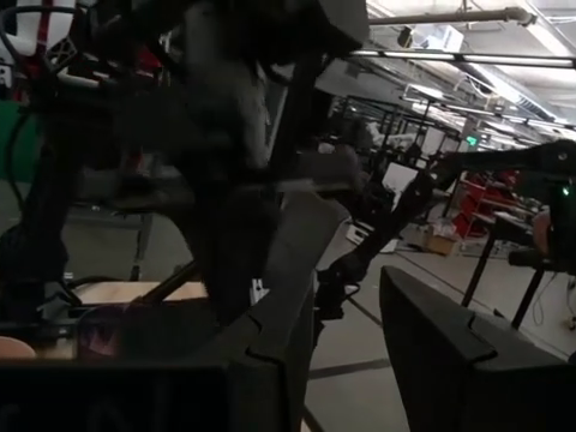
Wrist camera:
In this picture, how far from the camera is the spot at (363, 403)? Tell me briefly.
The estimated depth of the spot at (363, 403) from the camera is 2004mm.

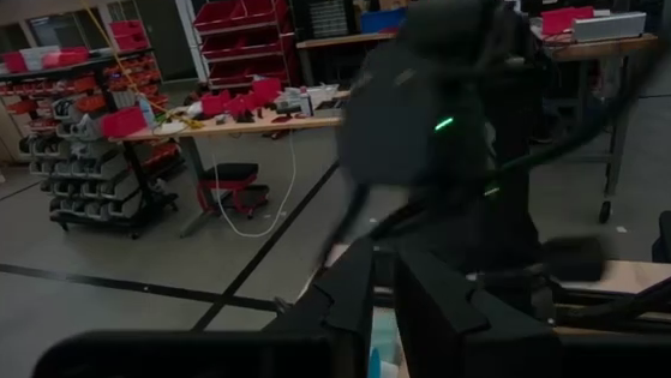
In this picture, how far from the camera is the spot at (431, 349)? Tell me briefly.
The estimated depth of the spot at (431, 349) from the camera is 73mm.

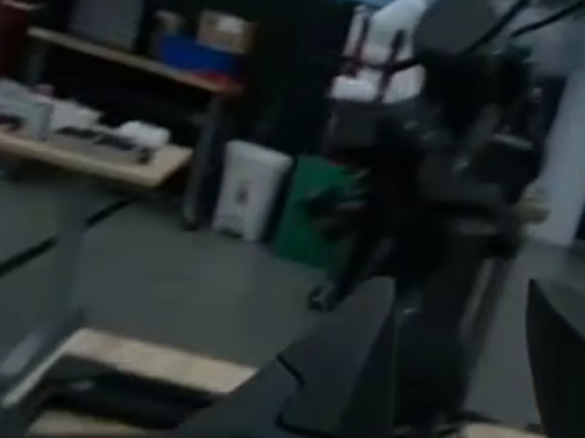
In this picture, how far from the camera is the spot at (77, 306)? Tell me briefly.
The estimated depth of the spot at (77, 306) from the camera is 2937mm.

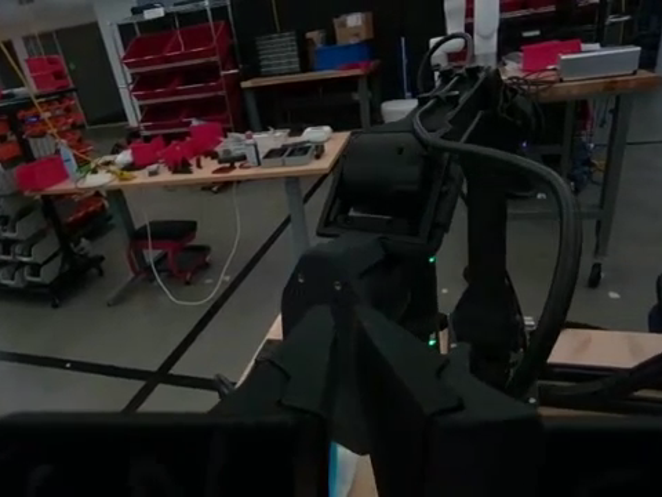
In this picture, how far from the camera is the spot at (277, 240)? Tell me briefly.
The estimated depth of the spot at (277, 240) from the camera is 3263mm.

